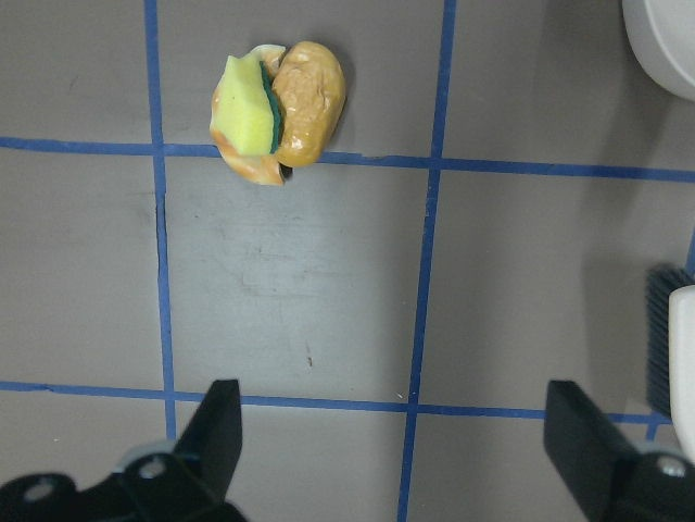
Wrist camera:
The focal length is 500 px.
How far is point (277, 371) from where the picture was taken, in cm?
47.3 centimetres.
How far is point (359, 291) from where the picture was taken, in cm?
45.7 centimetres.
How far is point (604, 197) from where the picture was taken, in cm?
43.7 centimetres.
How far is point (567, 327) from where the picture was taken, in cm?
46.1 centimetres.
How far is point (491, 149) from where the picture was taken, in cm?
42.9 centimetres.
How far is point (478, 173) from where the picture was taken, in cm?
43.4 centimetres.
